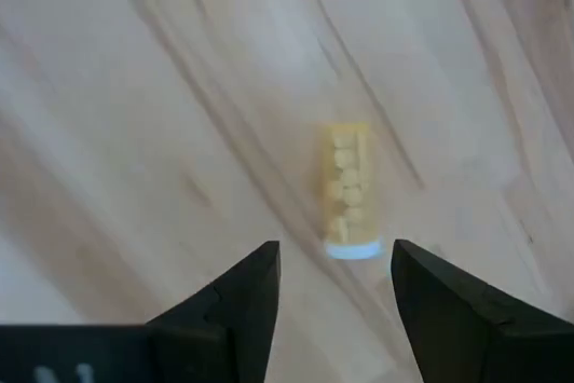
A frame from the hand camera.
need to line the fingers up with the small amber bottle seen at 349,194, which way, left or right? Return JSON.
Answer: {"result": "right"}
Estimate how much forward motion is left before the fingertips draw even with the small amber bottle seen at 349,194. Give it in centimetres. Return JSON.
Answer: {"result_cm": 7.2}
